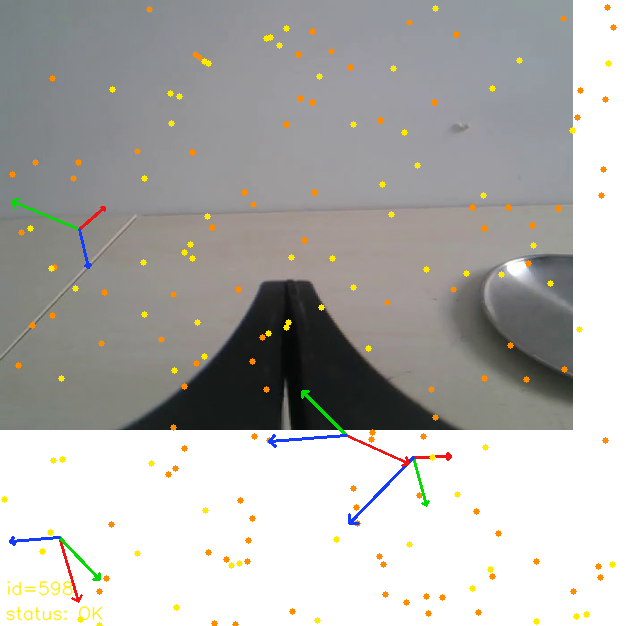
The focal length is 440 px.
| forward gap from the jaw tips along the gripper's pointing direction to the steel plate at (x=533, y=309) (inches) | 10.7 |
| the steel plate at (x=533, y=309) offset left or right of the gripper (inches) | right: 9.6 |
